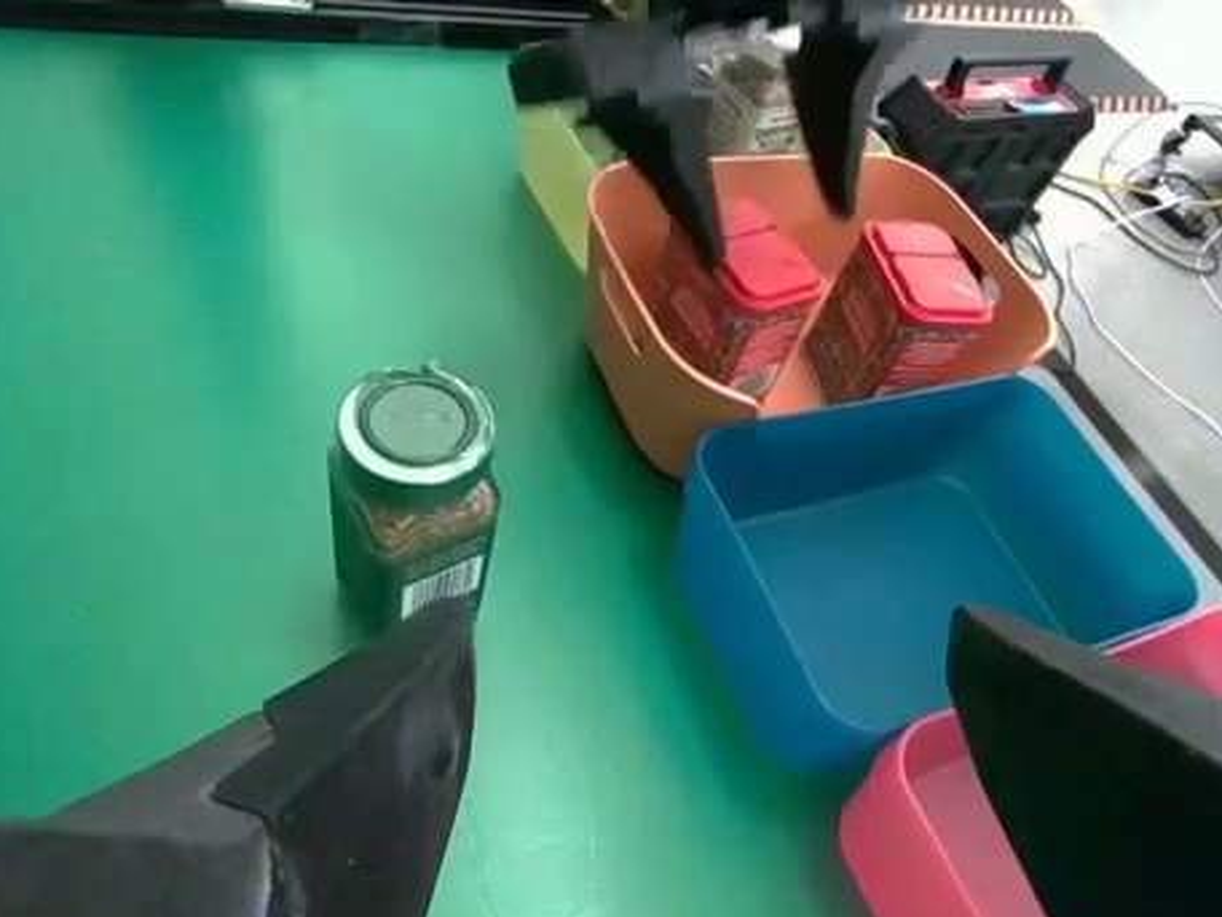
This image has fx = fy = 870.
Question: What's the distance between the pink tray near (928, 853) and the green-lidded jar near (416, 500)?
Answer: 18.5 centimetres

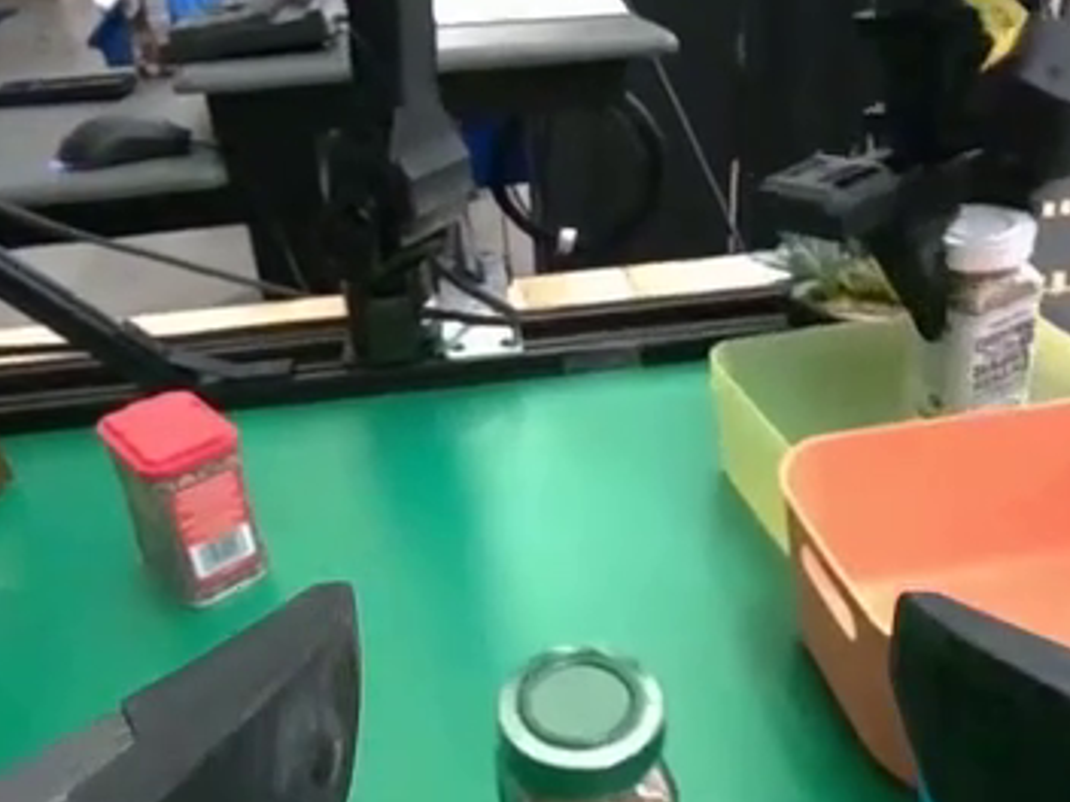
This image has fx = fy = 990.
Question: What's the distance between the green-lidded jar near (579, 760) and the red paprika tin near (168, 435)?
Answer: 28.4 centimetres

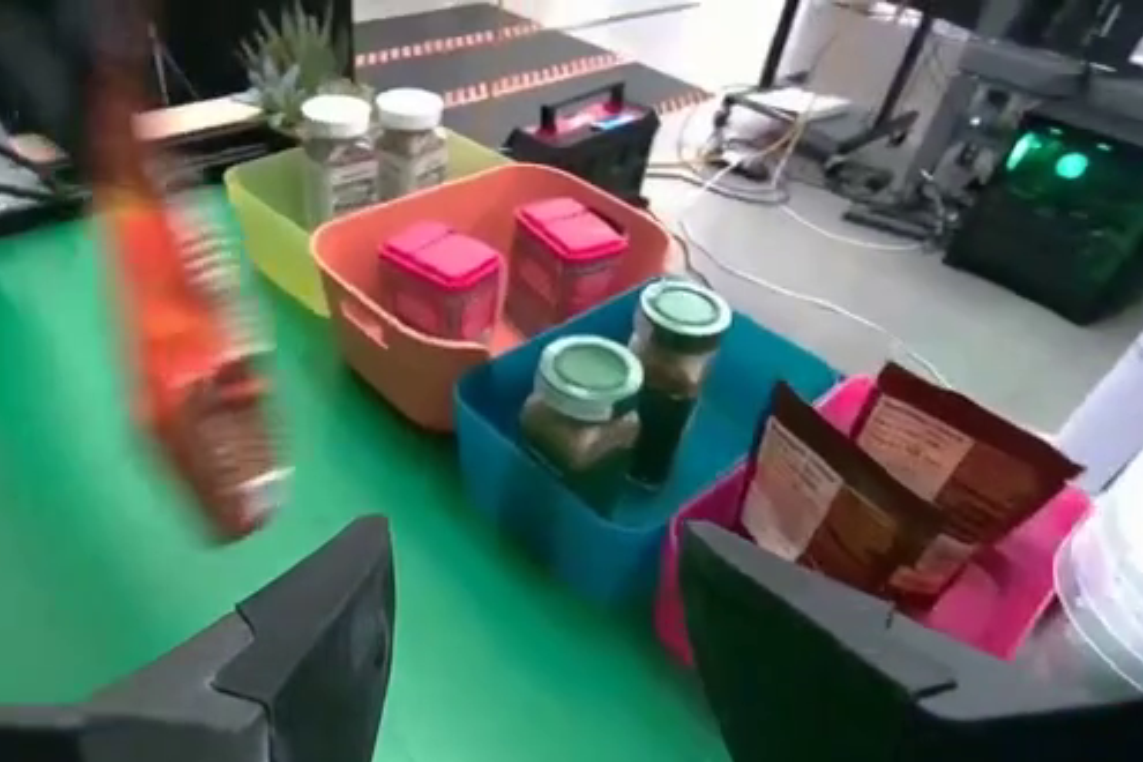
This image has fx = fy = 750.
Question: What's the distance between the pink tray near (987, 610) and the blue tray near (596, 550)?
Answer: 20.4 centimetres

